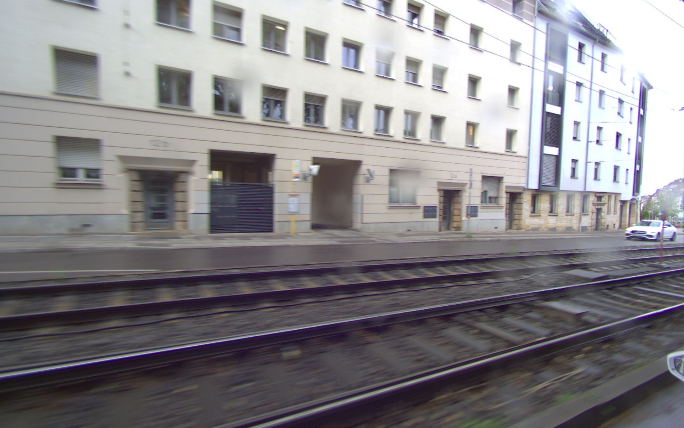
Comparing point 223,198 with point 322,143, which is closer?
point 223,198

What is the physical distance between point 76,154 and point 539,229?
27.2 metres

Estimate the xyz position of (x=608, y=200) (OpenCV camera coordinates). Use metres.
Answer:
(26.29, -1.54, 34.94)

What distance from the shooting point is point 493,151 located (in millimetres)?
24275

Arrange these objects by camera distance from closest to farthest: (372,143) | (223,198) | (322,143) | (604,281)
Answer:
(604,281) < (223,198) < (322,143) < (372,143)

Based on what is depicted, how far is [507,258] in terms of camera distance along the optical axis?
10878mm

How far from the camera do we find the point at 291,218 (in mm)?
16442

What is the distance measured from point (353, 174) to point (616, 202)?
36.6 m

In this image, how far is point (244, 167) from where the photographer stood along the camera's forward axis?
2350 cm

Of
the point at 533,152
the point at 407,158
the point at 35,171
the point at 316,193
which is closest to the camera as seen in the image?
the point at 35,171

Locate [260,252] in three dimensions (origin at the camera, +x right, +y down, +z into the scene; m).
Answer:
(-2.56, 1.05, 10.69)

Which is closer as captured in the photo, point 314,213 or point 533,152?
point 314,213

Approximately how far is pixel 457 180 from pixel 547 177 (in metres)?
10.4

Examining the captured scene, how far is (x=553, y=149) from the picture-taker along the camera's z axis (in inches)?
1106

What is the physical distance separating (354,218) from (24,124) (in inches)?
546

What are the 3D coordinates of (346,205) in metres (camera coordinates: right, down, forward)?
(0.13, -0.60, 21.15)

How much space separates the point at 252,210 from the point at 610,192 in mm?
36453

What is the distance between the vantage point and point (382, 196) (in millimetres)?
19542

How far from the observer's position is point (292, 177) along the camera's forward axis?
1664 cm

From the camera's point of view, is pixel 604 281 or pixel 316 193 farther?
pixel 316 193

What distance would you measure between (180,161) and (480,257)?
1185 centimetres

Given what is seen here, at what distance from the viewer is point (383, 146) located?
19.4 meters

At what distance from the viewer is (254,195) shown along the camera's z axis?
1601 cm
